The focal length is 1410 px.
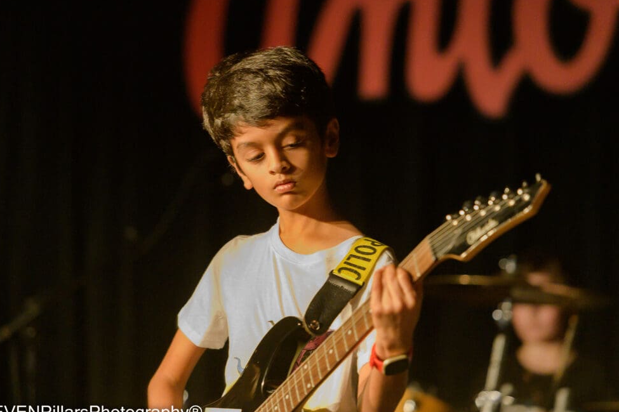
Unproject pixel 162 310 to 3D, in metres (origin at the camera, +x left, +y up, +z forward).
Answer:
(0.57, -0.40, 5.42)

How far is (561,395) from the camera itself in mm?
4381

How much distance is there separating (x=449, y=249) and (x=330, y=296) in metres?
0.55

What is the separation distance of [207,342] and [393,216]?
58.5 inches

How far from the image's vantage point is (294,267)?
313 cm

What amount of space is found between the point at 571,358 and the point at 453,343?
1.26 feet

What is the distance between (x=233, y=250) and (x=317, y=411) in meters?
0.64

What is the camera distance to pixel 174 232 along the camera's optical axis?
546 cm

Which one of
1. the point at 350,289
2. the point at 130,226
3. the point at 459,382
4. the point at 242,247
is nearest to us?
the point at 350,289

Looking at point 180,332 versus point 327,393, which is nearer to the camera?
point 327,393

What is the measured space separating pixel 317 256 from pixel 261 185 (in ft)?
0.65

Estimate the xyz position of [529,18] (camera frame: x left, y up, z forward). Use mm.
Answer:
(-704, 601, 4498)

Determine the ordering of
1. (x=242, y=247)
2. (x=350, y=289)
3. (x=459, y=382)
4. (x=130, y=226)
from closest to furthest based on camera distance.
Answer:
(x=350, y=289), (x=242, y=247), (x=459, y=382), (x=130, y=226)

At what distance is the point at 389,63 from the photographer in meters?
4.86

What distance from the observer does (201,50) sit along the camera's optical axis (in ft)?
17.9

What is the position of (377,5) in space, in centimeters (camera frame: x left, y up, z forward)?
(-24, 71, 496)

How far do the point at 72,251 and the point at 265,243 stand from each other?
246 centimetres

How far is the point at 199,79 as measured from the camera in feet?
17.9

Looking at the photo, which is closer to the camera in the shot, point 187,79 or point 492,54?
point 492,54

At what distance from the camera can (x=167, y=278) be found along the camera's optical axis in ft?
17.9

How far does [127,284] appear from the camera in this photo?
5435 mm

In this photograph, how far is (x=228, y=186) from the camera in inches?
211

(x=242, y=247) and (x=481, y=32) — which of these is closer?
(x=242, y=247)
